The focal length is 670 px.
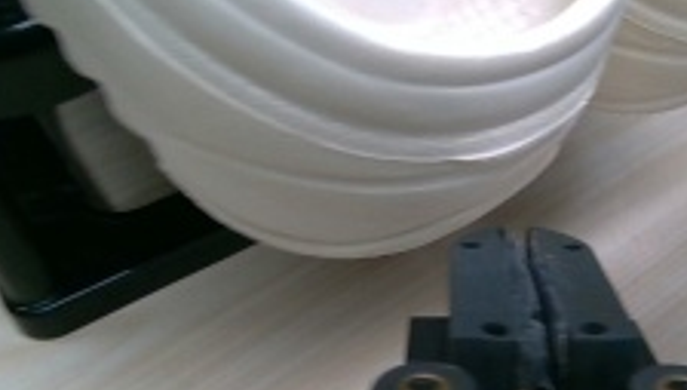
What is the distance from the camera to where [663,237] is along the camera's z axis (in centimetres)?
24.1

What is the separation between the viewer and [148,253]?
0.787 feet

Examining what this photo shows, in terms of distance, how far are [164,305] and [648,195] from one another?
19.0cm

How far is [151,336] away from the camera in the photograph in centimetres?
23.0

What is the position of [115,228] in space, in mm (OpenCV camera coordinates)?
(-78, 12, 249)

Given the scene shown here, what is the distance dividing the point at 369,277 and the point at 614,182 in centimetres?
11.1

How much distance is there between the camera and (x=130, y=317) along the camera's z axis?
235 mm

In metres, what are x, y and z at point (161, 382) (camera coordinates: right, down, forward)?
(-0.056, 0.059, 0.216)

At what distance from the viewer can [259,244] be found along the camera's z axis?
0.255 metres

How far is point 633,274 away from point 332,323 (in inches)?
4.32

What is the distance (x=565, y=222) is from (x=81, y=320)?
0.574 feet

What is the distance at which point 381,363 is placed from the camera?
0.212 meters

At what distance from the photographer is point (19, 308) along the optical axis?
22.7 centimetres

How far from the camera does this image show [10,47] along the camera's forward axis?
0.535ft

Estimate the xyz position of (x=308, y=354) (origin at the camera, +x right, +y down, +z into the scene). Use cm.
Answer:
(-1.1, 5.2, 21.8)

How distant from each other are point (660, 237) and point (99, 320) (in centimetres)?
20.4

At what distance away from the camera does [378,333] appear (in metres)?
0.221
